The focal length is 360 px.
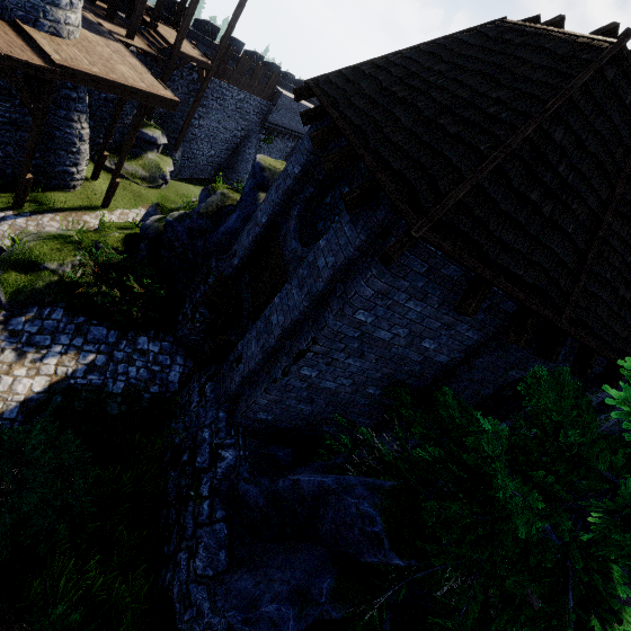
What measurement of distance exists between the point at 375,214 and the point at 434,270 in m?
1.17

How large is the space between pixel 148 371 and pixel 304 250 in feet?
17.8

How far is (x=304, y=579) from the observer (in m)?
4.38

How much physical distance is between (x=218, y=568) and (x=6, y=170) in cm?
1656

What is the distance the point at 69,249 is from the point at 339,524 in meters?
10.3

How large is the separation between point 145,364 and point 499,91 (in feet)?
31.3

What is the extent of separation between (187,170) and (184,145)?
2562 millimetres

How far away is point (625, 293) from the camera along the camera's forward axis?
6.60 meters

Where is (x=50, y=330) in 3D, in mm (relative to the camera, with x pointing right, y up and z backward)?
(-6558, -357, -8880)

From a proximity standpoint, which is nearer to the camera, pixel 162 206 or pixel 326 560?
pixel 326 560

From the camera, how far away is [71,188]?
635 inches

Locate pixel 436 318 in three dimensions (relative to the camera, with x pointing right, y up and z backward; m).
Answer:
(1.99, -0.03, -5.96)

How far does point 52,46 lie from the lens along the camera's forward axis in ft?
37.5

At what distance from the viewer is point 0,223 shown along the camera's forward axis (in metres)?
12.9

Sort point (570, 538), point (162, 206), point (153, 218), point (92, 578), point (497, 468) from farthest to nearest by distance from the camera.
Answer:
1. point (162, 206)
2. point (153, 218)
3. point (92, 578)
4. point (570, 538)
5. point (497, 468)

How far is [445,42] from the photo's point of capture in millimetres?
7172

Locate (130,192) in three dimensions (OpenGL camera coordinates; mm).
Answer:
(-10419, 6976, -19888)

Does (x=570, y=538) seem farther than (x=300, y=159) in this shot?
No

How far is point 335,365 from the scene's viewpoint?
635 centimetres

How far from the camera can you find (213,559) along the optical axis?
5.69m

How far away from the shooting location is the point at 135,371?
9244mm

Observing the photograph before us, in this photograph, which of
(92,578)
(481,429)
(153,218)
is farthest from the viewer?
(153,218)

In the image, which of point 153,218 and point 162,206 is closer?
point 153,218
